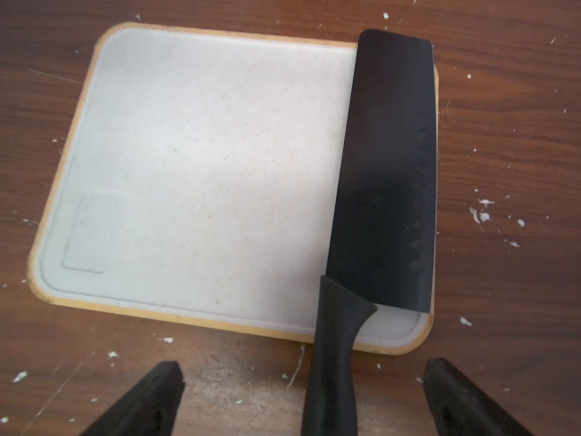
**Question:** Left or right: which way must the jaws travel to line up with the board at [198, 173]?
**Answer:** Left.

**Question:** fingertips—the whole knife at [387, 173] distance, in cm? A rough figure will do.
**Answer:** ~13 cm.

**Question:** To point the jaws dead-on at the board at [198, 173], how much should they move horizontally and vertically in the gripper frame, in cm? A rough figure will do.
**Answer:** 7 cm left, 4 cm up.

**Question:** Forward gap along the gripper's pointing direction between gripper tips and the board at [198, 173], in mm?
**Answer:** ~115 mm.

